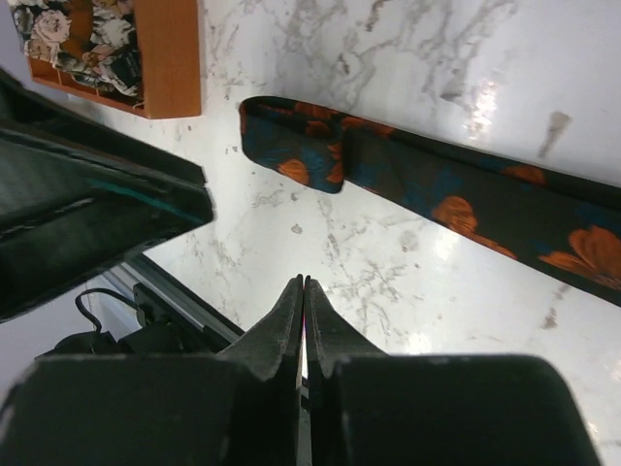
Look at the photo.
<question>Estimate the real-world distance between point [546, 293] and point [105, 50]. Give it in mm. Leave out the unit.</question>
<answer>320</answer>
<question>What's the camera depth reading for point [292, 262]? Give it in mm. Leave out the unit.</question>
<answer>307</answer>
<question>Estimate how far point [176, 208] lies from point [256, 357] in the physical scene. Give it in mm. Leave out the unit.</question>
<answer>84</answer>
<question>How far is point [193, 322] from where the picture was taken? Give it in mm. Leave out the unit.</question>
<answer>451</answer>
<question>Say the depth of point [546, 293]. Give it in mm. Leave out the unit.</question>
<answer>188</answer>
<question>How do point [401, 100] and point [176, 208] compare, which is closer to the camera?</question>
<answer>point [176, 208]</answer>
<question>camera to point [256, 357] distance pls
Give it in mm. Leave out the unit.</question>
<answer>75</answer>
